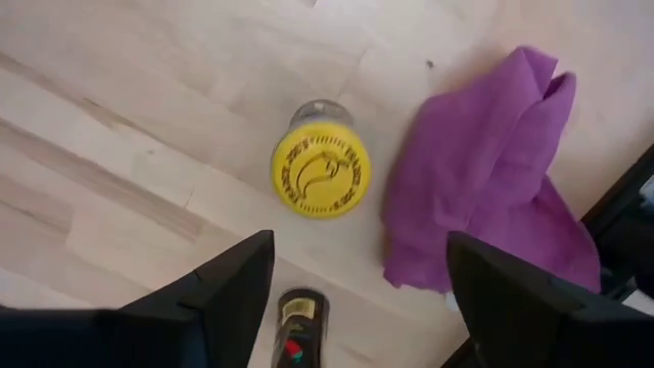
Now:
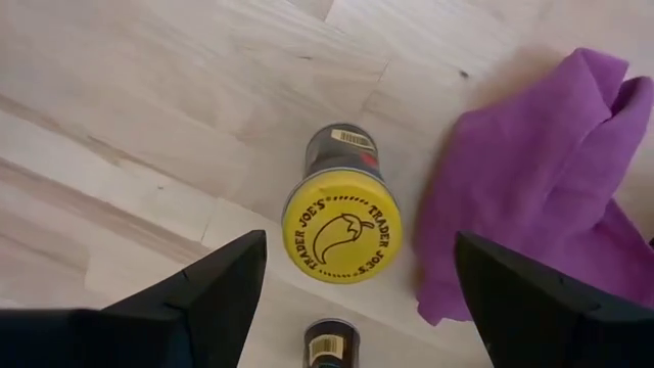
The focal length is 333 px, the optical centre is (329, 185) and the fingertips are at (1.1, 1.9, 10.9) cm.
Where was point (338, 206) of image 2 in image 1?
[320, 146]
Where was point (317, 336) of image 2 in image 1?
[291, 300]
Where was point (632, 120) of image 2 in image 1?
[558, 104]
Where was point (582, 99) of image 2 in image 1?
[521, 87]
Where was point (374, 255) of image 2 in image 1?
[347, 192]
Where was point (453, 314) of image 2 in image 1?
[414, 277]
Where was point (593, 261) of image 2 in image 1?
[532, 232]
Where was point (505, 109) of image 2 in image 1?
[463, 94]
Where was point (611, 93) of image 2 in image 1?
[544, 83]
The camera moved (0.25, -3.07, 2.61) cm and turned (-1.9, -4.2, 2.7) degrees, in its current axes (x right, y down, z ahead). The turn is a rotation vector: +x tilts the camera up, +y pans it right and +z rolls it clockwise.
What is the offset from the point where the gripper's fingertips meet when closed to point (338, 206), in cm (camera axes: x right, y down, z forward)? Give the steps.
Same point in image 1: (320, 146)
Lens distortion: small
With the camera's turn undone = (320, 146) rotated by (1.9, 4.2, -2.7) degrees = (342, 135)
Shift in y = 135 - 206 = -71 px
Pixels from centre = 135 - 185 = -50 px
Depth = (focal length × move down - pixels from centre × move ahead) / shift = (333 × (-3.07) - (-50) × 2.61) / (-71) = (-1022.31 - (-130.5)) / (-71) = -891.81 / (-71) = 12.6 cm
Right of the camera = (x - centre x) × depth / focal length = (338 - 329) × 12.6 / 333 = 0.3 cm
Down from the camera = (y - centre y) × depth / focal length = (206 - 185) × 12.6 / 333 = 0.8 cm
Offset = (right, down, depth) - fingertips = (0.3, 0.8, 12.6) - (1.1, 1.9, 10.9) = (-0.8, -1.1, 1.7) cm
Is that point where the fingertips would close? no
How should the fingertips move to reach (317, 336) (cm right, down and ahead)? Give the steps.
Same point in image 1: (291, 300)
Lens distortion: small
With the camera's turn undone = (291, 300) rotated by (1.9, 4.2, -2.7) degrees = (321, 288)
Shift in y = 288 - 336 = -48 px
Pixels from centre = 288 - 185 = 103 px
Depth = (focal length × move down - pixels from centre × move ahead) / shift = (333 × (-3.07) - 103 × 2.61) / (-48) = (-1022.31 - 268.83) / (-48) = -1291.14 / (-48) = 26.9 cm
Right of the camera = (x - centre x) × depth / focal length = (317 - 329) × 26.9 / 333 = -1.0 cm
Down from the camera = (y - centre y) × depth / focal length = (336 - 185) × 26.9 / 333 = 12.2 cm
Offset = (right, down, depth) - fingertips = (-1.0, 12.2, 26.9) - (1.1, 1.9, 10.9) = (-2.1, 10.3, 16.0) cm
Is that point where the fingertips would close? no
